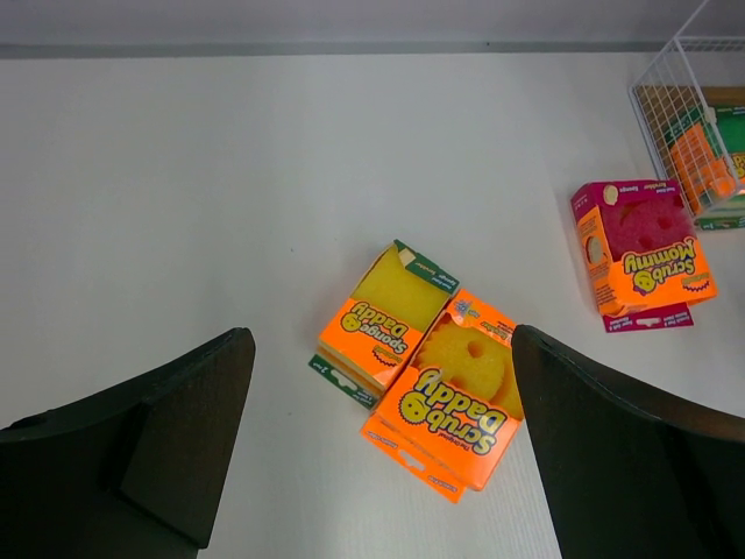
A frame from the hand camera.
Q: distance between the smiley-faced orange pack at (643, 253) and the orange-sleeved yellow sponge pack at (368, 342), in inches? roughly 11.4in
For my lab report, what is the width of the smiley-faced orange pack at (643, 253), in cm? I'd put it at 11.3cm.
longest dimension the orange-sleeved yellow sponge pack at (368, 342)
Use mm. 137mm end to end.
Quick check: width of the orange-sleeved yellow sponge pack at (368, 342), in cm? 6.9cm
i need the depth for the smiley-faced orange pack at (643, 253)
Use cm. 44.4cm.
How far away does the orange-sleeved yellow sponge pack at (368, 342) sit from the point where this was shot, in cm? Maybe 37.3cm.
